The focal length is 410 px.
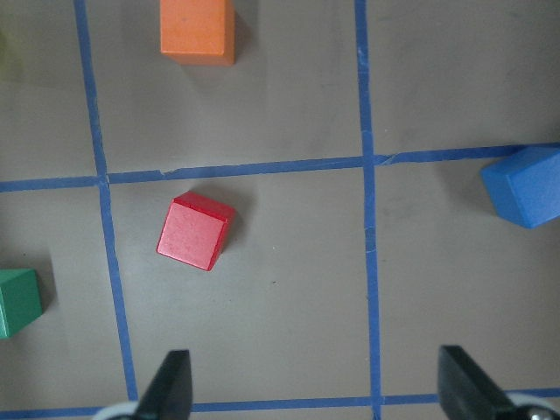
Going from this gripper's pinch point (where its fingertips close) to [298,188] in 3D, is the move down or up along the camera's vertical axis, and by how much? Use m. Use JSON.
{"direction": "up", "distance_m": 0.077}

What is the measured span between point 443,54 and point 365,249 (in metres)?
0.18

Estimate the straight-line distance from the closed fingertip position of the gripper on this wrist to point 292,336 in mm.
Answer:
247

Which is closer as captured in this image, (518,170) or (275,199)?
(518,170)

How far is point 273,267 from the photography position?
38.7cm

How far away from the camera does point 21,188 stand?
0.38 m

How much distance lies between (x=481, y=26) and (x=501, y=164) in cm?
11.8

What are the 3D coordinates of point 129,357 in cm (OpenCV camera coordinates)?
(-15.2, 14.8, 40.8)

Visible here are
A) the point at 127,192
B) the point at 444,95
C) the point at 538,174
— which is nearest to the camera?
the point at 538,174

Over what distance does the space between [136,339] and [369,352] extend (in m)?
0.23

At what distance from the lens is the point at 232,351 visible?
40.3 centimetres

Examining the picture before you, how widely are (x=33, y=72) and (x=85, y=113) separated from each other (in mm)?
58

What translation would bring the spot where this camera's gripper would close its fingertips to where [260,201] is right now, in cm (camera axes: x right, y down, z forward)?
(-3.2, -6.5, 21.7)

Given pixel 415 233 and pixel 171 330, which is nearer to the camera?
pixel 415 233

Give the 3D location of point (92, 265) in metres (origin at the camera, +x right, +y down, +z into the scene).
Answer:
(-0.183, 0.054, 0.393)

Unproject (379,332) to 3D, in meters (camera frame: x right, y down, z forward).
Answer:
(0.094, 0.119, 0.393)

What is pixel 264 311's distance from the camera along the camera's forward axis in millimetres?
394

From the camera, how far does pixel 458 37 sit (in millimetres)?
346

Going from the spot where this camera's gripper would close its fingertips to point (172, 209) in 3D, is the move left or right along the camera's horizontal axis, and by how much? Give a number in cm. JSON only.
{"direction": "left", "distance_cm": 10.0}

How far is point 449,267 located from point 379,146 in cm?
13.1

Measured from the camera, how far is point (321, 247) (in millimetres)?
381

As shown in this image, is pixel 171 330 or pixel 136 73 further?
pixel 171 330

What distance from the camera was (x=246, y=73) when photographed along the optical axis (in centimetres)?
35.7

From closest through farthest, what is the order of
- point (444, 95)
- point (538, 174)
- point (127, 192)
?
point (538, 174), point (444, 95), point (127, 192)

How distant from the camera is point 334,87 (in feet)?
1.17

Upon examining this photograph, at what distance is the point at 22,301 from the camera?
1.224 feet

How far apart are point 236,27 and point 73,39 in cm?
14.5
